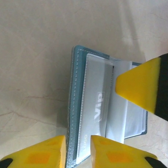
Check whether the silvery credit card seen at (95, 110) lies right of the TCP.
Yes

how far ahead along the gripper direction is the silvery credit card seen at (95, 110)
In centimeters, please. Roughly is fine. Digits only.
4

